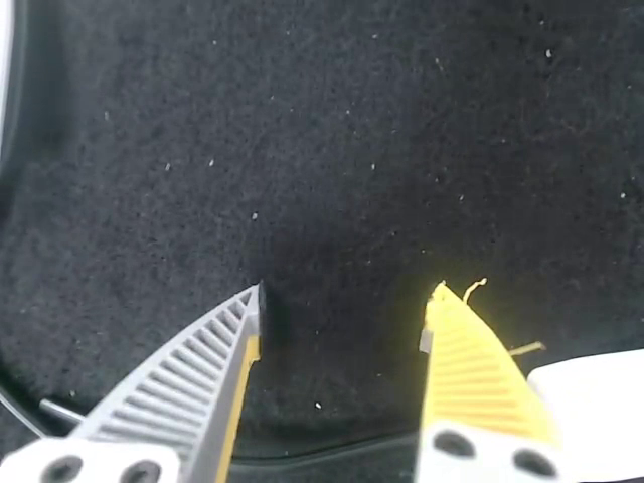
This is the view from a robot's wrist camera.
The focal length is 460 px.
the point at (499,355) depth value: 3.9 in
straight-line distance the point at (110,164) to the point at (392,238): 3.0 in
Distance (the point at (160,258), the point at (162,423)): 2.0 in
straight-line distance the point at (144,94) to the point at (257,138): 1.2 in
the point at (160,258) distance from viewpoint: 4.7 in
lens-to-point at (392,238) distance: 5.0 in
